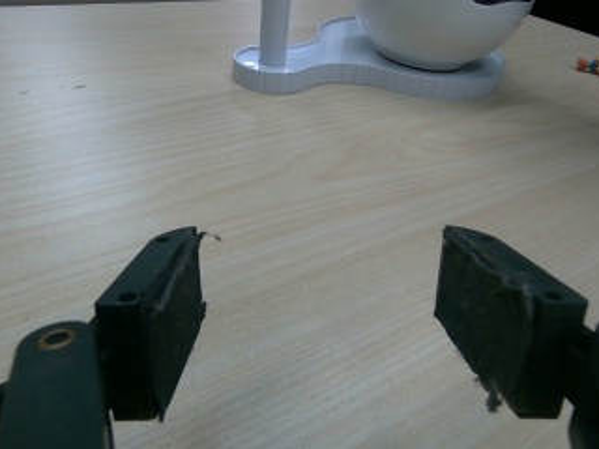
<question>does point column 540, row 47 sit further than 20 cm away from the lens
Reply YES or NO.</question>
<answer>YES</answer>
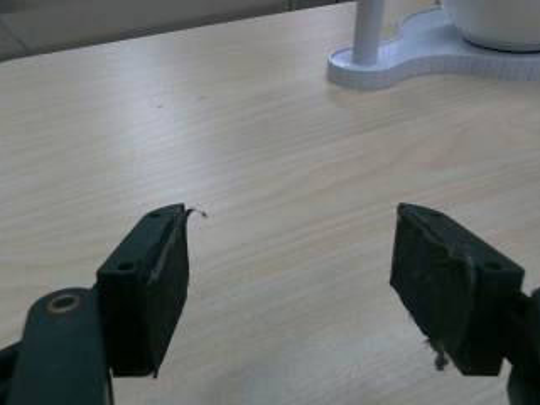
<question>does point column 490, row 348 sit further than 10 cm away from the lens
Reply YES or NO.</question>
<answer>NO</answer>
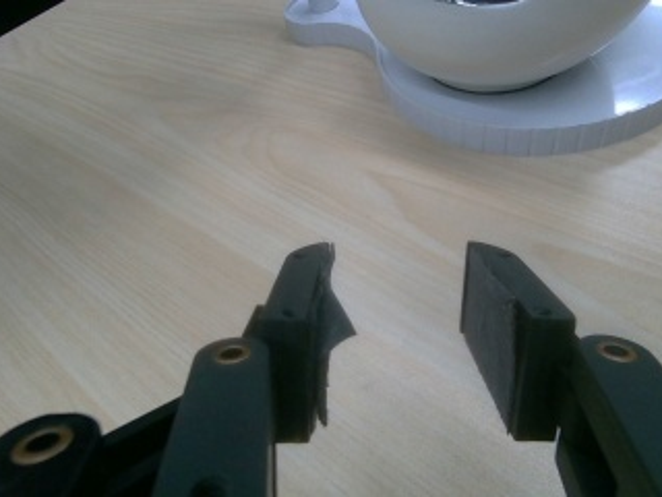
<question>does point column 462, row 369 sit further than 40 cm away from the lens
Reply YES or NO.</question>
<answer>NO</answer>
